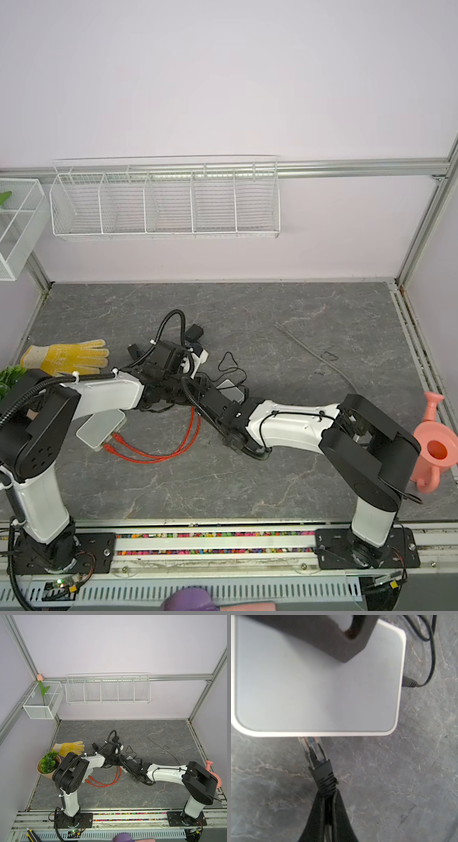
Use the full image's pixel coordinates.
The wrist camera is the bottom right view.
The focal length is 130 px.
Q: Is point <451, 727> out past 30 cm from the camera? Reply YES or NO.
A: NO
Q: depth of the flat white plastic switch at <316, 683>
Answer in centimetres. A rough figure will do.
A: 7
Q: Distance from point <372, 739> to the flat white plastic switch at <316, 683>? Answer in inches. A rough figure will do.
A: 3
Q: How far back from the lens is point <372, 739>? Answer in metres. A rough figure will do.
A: 0.12
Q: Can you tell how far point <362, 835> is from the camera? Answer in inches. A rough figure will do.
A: 5
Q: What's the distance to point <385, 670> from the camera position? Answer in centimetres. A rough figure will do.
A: 9
